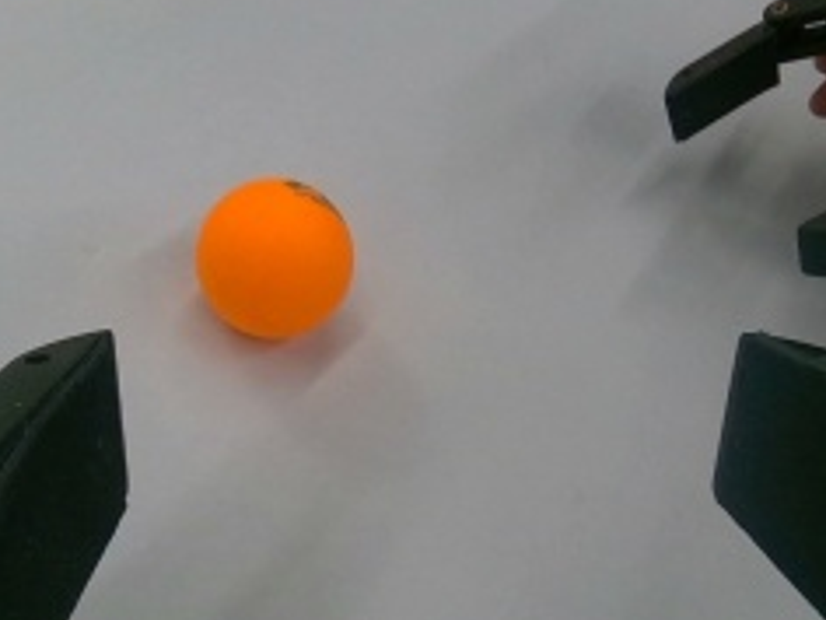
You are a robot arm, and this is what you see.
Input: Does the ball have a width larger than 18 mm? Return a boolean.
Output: True
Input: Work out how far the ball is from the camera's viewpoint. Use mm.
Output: 180
